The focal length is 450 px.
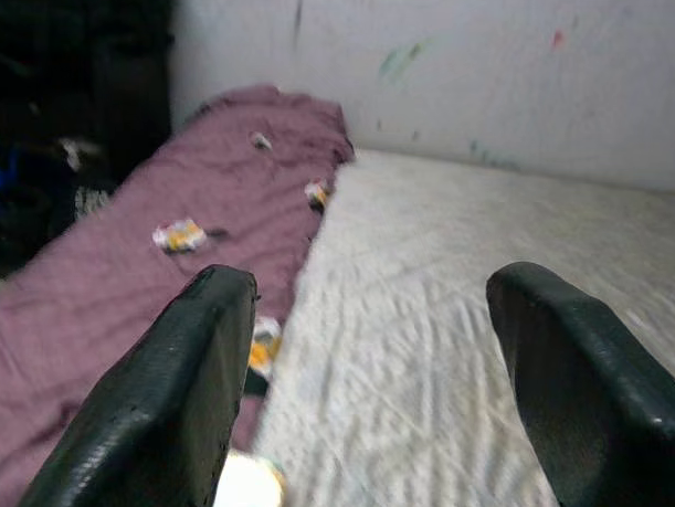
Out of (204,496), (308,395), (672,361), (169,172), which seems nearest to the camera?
(204,496)

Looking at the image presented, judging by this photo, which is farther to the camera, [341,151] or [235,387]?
[341,151]

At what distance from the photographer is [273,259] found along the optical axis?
776 millimetres

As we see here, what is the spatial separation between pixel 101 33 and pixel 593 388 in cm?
116.3

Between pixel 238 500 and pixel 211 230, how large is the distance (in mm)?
523

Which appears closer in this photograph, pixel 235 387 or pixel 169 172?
pixel 235 387

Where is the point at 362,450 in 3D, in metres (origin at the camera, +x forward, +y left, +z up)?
(0.509, -0.029, -0.222)

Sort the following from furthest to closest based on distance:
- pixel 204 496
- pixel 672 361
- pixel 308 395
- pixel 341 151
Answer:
pixel 341 151
pixel 672 361
pixel 308 395
pixel 204 496

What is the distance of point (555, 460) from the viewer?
0.075m

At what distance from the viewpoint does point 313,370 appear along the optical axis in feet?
1.976

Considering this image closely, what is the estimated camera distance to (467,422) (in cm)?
55.5

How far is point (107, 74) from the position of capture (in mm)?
1042

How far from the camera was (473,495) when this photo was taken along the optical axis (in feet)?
1.561

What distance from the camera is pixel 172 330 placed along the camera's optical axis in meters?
0.069

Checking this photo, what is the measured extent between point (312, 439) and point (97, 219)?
600 mm

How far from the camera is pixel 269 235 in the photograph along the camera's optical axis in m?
0.840

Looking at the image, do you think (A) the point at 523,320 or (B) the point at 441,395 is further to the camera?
(B) the point at 441,395

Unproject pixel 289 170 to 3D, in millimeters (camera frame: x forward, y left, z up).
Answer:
(1084, 114, 198)

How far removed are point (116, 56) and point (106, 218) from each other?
1.409 feet

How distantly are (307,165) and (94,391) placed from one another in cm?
108.7

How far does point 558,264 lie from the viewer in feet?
3.003

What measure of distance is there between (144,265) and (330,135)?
68.2 centimetres

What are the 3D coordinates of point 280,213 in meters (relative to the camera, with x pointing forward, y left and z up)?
(0.912, 0.116, 0.080)
